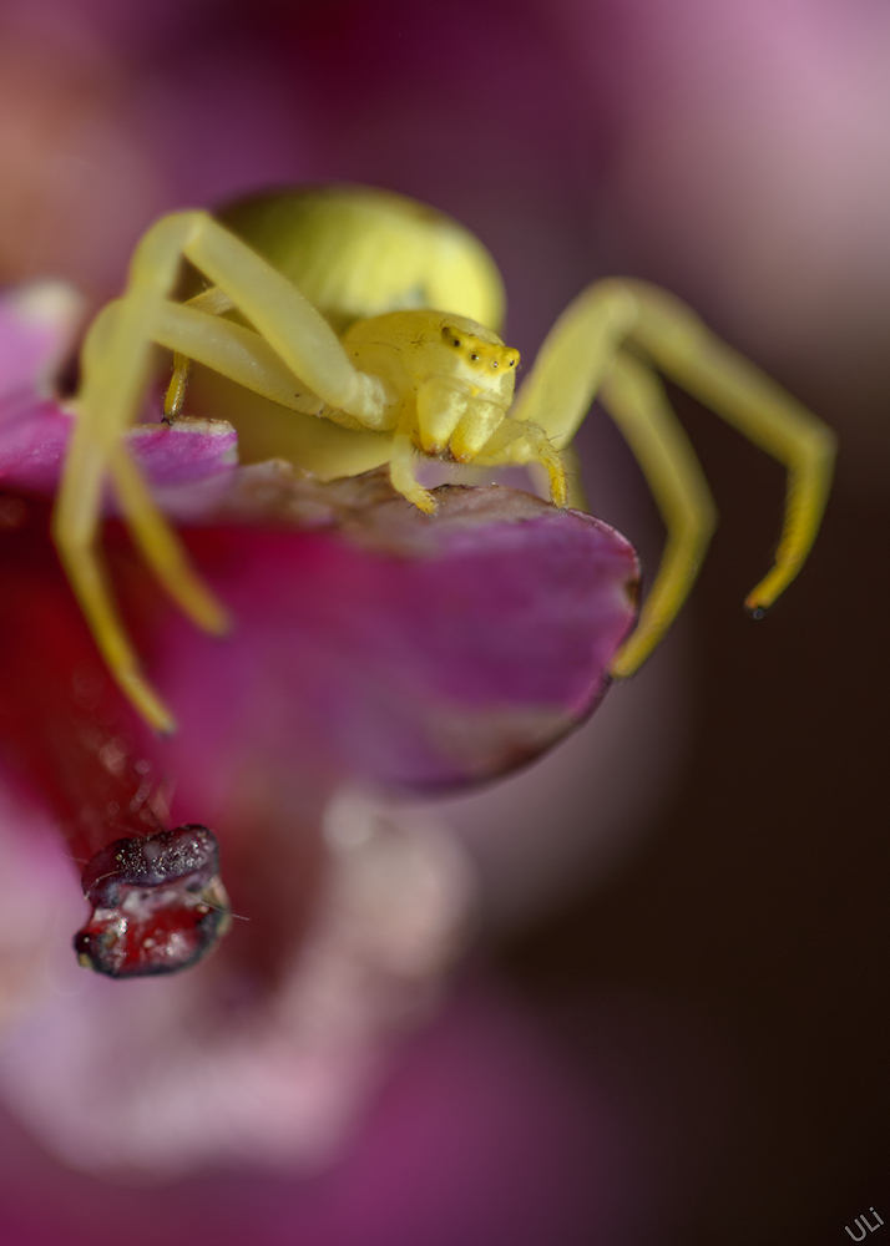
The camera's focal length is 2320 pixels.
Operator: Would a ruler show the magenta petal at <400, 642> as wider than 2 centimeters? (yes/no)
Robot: No.
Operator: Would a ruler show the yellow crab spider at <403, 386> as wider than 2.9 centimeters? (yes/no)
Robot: No.
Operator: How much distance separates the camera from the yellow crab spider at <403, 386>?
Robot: Around 5.6 centimeters.
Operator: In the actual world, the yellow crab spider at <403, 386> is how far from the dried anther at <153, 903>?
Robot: Around 1.4 centimeters.
